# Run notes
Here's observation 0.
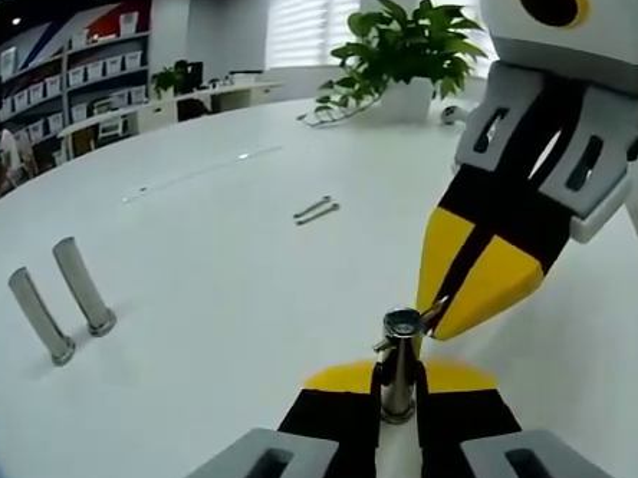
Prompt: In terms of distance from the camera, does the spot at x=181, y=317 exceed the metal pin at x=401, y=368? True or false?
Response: true

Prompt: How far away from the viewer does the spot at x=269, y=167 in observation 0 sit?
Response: 43.1 cm

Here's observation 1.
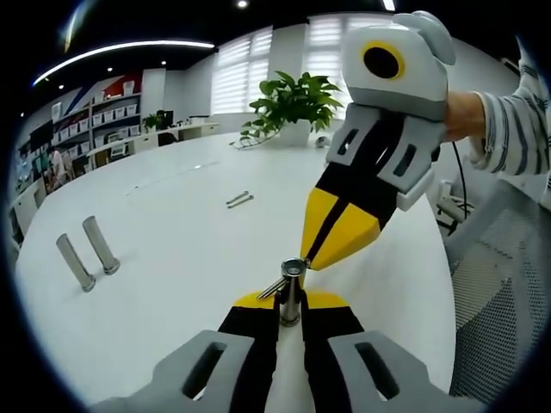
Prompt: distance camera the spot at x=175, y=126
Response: 272.8 cm

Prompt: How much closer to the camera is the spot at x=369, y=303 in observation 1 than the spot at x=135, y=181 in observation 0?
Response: 28.3 cm

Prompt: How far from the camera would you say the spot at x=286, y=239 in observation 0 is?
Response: 26.2 cm

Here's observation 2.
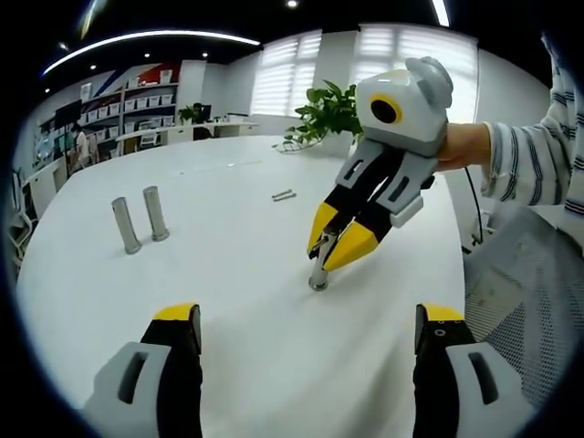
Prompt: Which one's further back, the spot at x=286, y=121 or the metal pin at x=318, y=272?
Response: the spot at x=286, y=121

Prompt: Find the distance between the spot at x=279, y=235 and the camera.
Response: 24.4 cm

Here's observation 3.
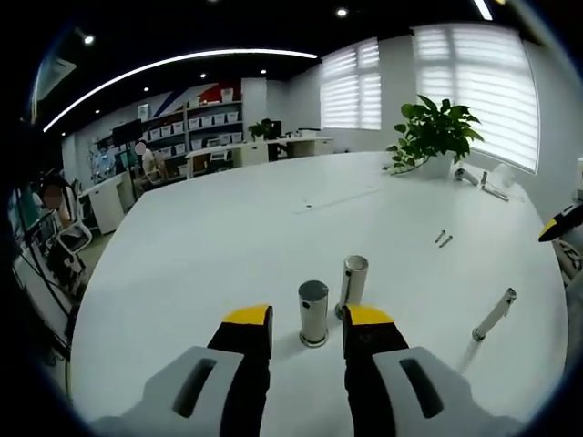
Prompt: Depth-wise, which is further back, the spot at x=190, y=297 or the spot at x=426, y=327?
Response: the spot at x=190, y=297

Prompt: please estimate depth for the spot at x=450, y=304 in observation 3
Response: 15.6 cm

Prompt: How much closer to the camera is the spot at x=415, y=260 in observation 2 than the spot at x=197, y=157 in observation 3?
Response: 357.9 cm

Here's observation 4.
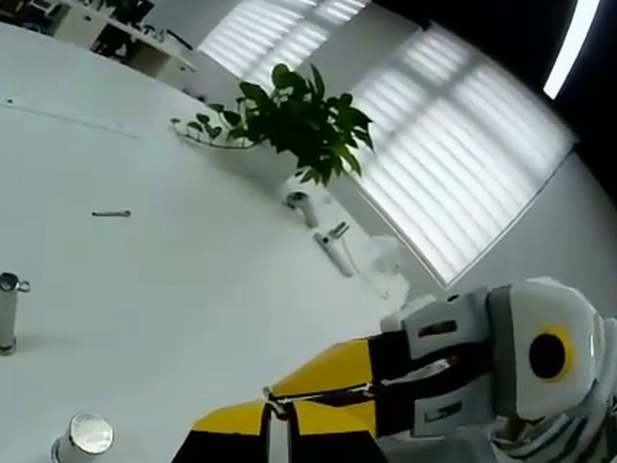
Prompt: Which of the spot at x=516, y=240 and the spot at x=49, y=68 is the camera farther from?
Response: the spot at x=516, y=240

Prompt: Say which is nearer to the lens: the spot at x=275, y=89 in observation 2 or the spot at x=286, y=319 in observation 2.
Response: the spot at x=286, y=319 in observation 2

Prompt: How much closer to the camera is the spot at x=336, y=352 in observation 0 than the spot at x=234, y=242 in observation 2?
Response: 5.8 cm

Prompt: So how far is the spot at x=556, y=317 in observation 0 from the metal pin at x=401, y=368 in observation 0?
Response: 14.2 cm

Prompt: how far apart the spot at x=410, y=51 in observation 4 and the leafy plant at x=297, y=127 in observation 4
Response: 232.7 cm

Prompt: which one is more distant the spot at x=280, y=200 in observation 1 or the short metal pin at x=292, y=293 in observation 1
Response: the spot at x=280, y=200 in observation 1

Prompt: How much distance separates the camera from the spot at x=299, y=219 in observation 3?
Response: 35.0 cm

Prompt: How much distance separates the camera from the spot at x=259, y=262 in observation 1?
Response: 17.9 cm

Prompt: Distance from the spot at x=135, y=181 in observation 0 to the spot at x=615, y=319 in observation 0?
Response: 60.7 cm

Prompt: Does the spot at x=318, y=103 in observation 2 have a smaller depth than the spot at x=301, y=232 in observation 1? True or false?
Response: false

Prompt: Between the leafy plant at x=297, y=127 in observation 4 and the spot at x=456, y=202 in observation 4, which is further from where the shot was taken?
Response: the spot at x=456, y=202 in observation 4

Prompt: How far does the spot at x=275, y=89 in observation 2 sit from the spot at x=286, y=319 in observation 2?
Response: 390.1 cm

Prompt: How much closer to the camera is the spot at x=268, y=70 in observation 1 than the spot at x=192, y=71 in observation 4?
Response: 40.4 cm

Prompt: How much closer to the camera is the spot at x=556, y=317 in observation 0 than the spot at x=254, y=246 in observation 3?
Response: 12.3 cm

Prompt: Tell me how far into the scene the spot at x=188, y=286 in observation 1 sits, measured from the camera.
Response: 14.0 cm

